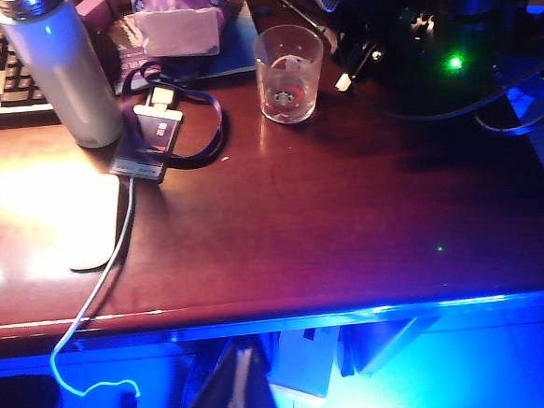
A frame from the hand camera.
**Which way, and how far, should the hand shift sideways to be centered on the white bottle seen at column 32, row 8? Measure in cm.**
left 20.6

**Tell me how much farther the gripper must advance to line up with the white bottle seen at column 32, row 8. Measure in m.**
0.319

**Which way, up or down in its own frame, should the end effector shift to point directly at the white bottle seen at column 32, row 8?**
up

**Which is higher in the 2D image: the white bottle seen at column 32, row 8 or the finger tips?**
the white bottle seen at column 32, row 8

